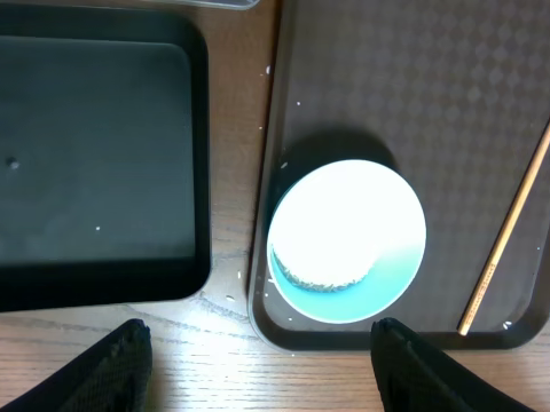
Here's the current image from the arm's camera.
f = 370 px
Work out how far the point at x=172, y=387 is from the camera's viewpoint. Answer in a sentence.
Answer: It's 31.0 cm away.
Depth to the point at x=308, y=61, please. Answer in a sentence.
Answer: It's about 28.3 cm away.
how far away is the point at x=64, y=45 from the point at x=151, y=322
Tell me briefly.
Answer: Looks like 21.3 cm.
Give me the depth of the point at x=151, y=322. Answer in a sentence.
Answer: Its depth is about 29.5 cm.
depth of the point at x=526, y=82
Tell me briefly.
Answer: Somewhere near 33.0 cm.
